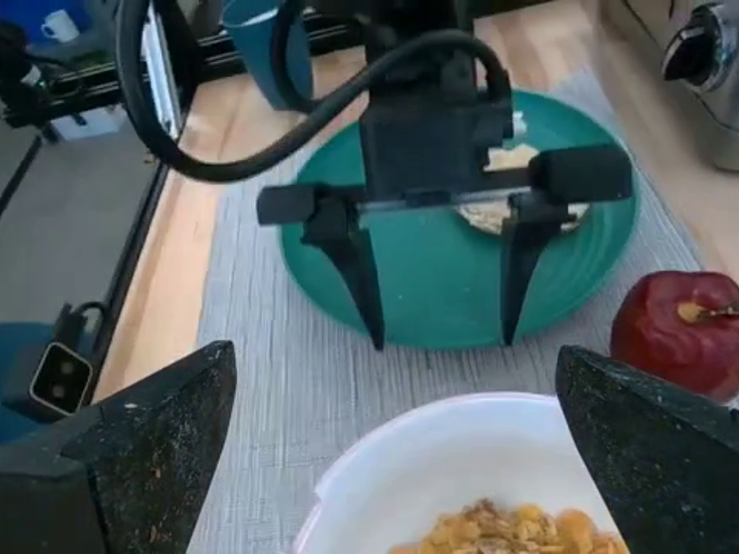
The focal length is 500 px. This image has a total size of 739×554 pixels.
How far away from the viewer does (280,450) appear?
1.041 feet

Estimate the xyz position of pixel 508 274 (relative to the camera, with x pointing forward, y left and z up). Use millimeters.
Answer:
(269, -74, 1)

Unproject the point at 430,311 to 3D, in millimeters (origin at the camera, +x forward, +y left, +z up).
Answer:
(349, -42, -24)

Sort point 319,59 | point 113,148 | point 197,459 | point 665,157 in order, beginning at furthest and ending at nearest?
point 113,148 → point 319,59 → point 665,157 → point 197,459

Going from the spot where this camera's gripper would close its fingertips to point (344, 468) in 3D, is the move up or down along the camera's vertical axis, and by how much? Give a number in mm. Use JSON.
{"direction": "down", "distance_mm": 61}

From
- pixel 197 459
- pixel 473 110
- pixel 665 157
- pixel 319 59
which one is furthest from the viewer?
pixel 319 59

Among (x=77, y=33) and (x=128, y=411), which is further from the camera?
(x=77, y=33)

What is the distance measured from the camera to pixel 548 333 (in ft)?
1.07

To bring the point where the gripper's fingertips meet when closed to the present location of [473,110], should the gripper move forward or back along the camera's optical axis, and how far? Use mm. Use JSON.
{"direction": "forward", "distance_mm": 89}

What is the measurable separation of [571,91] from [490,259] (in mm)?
219

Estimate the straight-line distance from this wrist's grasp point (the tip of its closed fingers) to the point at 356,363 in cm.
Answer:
23.9

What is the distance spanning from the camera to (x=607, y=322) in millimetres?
322

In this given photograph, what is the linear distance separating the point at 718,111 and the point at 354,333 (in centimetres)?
29.8

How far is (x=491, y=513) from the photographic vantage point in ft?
0.81

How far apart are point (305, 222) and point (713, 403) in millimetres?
210

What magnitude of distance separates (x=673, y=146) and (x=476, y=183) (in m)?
0.28

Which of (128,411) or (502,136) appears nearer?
(128,411)

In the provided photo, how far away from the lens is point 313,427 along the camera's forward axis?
0.32 metres

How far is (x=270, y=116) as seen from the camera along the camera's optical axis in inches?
22.49

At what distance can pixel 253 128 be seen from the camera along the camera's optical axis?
56.4cm

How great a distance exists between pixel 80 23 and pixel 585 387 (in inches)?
104.02

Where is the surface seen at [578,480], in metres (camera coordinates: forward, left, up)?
(0.230, -0.095, -0.094)

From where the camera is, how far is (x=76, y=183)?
2.20 meters

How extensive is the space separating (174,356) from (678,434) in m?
0.37

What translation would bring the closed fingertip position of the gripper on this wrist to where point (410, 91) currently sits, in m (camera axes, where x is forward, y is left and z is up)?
(0.121, -0.011, 0.104)

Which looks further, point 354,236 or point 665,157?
point 665,157

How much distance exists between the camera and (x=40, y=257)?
1.92m
